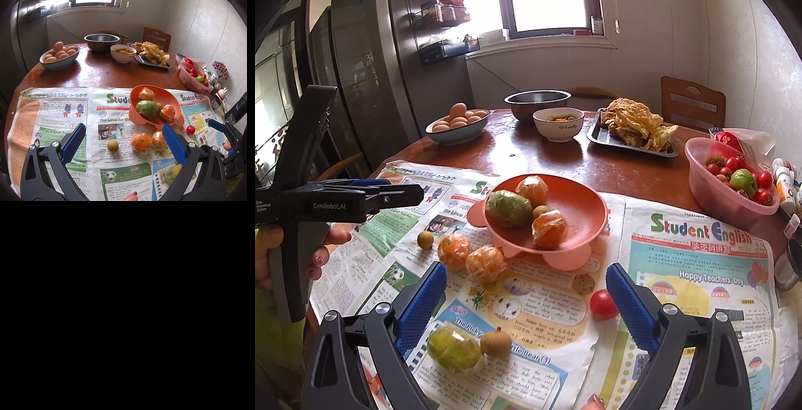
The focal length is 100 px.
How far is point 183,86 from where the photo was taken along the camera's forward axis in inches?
15.07

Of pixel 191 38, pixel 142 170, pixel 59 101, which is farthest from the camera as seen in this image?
pixel 191 38

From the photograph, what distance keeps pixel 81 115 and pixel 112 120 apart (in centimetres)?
7.3

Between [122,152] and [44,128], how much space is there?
0.621 feet

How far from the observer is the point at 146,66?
1.363 feet

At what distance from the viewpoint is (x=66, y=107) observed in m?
0.21

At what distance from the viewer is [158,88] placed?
28.4cm

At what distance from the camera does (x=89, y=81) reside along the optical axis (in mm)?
285

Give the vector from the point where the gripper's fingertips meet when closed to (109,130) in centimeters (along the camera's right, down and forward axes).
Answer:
(-3.0, 3.3, 6.7)

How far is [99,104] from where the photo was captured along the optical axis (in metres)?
0.23

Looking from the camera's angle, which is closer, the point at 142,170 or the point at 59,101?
the point at 142,170

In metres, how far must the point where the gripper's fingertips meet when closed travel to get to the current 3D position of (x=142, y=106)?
0.09

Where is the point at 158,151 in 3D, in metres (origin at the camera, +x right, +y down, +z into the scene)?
(0.081, 0.118, 0.183)

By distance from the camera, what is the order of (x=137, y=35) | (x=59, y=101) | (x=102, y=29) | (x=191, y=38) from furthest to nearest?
(x=137, y=35)
(x=102, y=29)
(x=191, y=38)
(x=59, y=101)

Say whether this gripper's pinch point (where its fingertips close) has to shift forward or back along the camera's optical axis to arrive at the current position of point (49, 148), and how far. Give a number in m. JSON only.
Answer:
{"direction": "back", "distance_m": 0.075}

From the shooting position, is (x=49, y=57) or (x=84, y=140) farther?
(x=49, y=57)

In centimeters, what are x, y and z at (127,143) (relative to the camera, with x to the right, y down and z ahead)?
(1.0, 9.5, 18.6)

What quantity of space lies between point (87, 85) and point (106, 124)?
0.455ft

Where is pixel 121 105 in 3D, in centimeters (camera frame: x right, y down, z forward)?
(-0.5, 1.5, 24.3)

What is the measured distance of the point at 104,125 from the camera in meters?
0.20

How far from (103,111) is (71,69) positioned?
0.22 m

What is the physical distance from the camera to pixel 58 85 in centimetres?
24.9

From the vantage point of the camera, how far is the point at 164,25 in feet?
3.19

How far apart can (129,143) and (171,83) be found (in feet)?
1.06

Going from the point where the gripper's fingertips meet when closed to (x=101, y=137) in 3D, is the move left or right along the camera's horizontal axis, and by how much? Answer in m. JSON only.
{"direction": "left", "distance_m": 0.044}

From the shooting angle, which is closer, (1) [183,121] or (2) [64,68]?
(1) [183,121]

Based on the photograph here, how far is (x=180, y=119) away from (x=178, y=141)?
0.583 ft
